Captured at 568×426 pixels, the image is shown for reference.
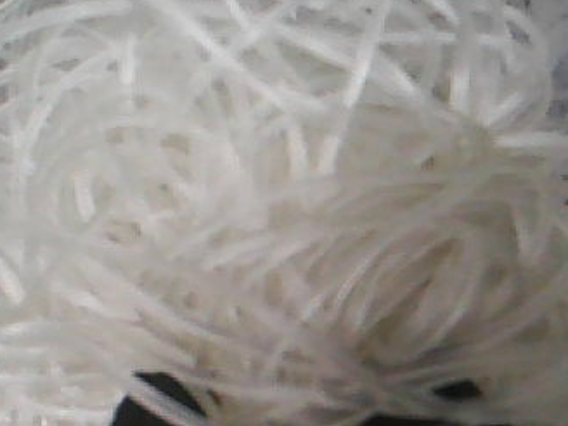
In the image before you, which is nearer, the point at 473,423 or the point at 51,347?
the point at 473,423

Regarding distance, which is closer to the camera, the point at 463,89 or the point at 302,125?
the point at 302,125

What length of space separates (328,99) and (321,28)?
0.014 meters

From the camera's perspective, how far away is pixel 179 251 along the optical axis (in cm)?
11.3

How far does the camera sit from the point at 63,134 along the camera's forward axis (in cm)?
12.9

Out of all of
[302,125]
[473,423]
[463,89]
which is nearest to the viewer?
[473,423]

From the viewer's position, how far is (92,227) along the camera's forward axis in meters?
0.120

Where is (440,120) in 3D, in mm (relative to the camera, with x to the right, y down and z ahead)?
(23, -13, 124)

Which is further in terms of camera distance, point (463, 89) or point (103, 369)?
point (463, 89)

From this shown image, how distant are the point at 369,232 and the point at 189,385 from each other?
30 millimetres

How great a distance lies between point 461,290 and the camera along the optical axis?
0.111 meters

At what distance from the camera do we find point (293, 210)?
0.364 ft

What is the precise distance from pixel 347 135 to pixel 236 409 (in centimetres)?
4.0

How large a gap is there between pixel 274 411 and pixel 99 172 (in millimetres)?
45

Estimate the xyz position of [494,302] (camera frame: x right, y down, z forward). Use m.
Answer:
(0.028, 0.012, 0.113)

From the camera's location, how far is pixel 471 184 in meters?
0.116

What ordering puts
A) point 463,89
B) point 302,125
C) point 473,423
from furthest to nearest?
point 463,89 → point 302,125 → point 473,423

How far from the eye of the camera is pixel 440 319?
0.359 ft

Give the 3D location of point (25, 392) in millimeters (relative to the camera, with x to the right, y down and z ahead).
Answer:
(-41, 28, 134)

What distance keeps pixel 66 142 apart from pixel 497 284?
66 millimetres

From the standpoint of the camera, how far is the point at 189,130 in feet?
0.393

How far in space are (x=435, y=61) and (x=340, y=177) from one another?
0.188 feet

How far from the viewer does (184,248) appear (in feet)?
0.371
